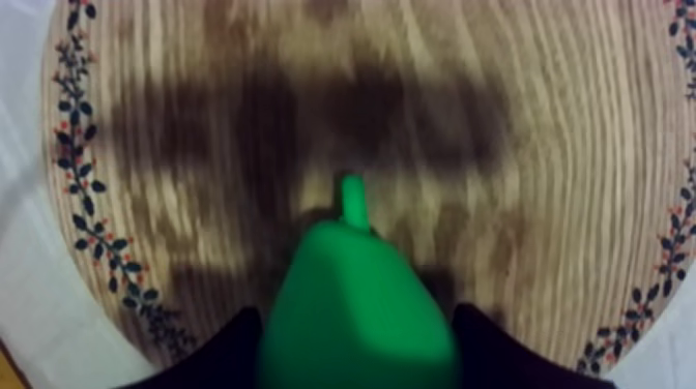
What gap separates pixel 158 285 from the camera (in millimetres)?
163

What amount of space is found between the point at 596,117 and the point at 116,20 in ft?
0.68

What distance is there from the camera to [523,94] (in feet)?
0.46

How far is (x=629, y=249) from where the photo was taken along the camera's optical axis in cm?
14.7

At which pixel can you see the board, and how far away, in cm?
(538, 156), 14.5 cm

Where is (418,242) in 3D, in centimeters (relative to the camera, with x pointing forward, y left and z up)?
(15.6, -2.8, -1.7)

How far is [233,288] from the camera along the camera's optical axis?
0.16 m

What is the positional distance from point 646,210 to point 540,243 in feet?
0.18

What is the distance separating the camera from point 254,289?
163mm

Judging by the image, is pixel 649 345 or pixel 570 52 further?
pixel 649 345

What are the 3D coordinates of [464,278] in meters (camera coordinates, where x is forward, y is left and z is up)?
(0.158, -0.048, -0.033)

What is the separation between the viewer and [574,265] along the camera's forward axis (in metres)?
0.15

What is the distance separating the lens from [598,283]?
151 millimetres

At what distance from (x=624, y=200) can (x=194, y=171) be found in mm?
182

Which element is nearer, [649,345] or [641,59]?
[641,59]

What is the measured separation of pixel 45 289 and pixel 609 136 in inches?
11.56

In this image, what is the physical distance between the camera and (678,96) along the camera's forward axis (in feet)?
0.42
